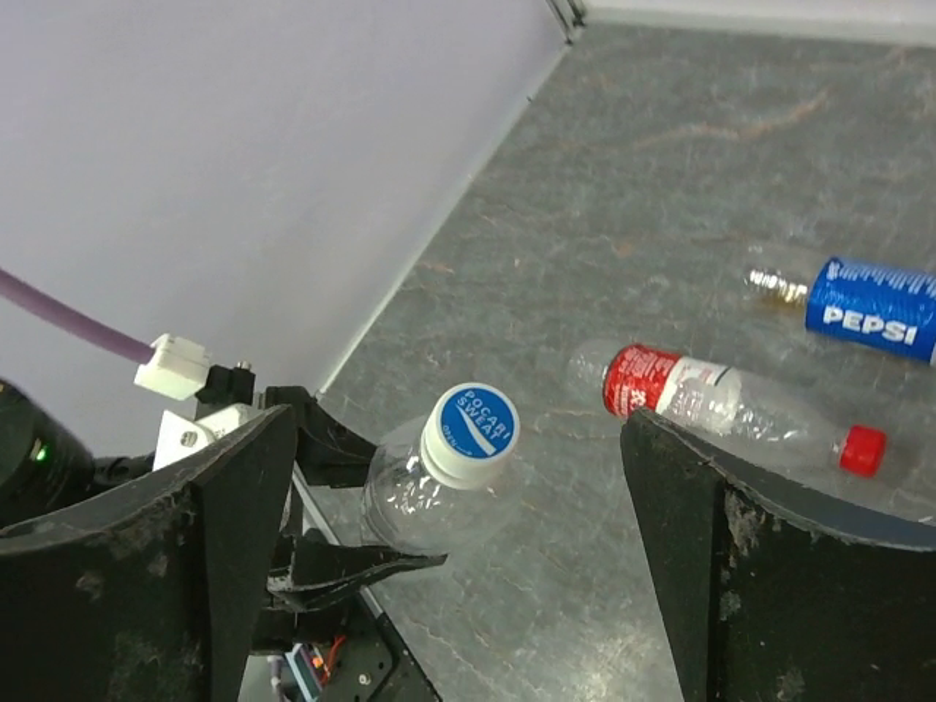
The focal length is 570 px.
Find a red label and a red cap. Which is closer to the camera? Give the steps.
Red label: at (638, 373), depth ~ 44.7 cm
Red cap: at (866, 442), depth ~ 35.8 cm
Comparison: 35.8 < 44.7
Closer to the camera: red cap
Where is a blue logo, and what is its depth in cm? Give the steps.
Position in the image: (476, 417)
Edges: (460, 390), (497, 455)
Apparent size = sqrt((497 - 460)**2 + (455 - 390)**2) = 75 px
True size ~ 2.4 cm
Depth = focal length * true size / apparent size = 570 * 2.4 / 75 = 18.2 cm
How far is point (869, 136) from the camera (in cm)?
47.6
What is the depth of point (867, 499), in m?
0.383
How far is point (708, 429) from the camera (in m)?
0.421
